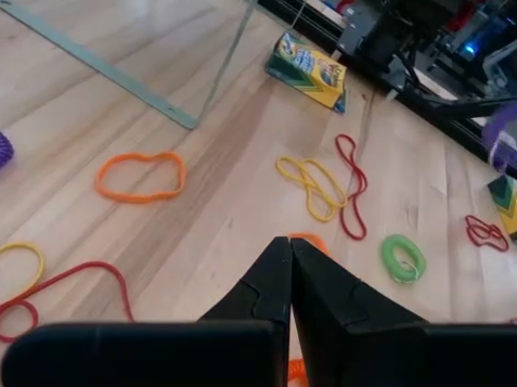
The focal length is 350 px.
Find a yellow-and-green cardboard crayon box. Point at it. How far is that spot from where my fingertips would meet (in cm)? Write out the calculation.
Where the fingertips would meet: at (291, 256), depth ≈ 11.0 cm
Yellow-and-green cardboard crayon box: at (300, 65), depth ≈ 43.8 cm
Ahead = object depth − fingertip depth = 43.8 − 11.0 = 32.8 cm
Right of the fingertips ≈ 4.2 cm
Down from the fingertips ≈ -18.1 cm
Total distance = √(ahead² + right² + down²) = √(32.8² + 4.2² + (-18.1)²) = 37.7 cm
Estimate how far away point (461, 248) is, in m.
0.398
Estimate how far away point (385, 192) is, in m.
0.395
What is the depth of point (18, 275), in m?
0.191
